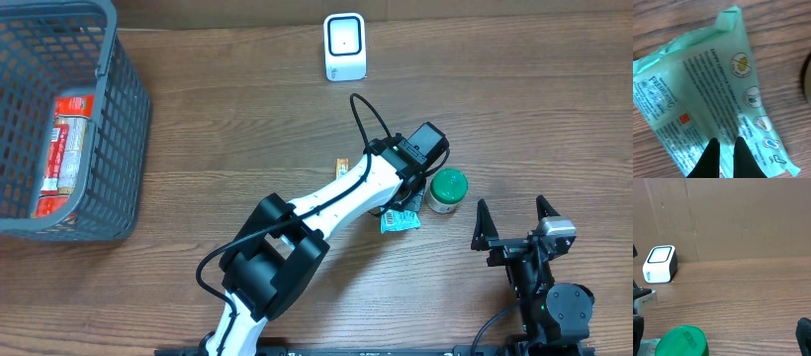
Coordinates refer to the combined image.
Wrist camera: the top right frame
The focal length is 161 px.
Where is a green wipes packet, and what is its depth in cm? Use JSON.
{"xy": [709, 94], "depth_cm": 8.8}
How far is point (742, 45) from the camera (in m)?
0.082
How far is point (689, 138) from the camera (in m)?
0.097
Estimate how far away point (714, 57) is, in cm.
8.0
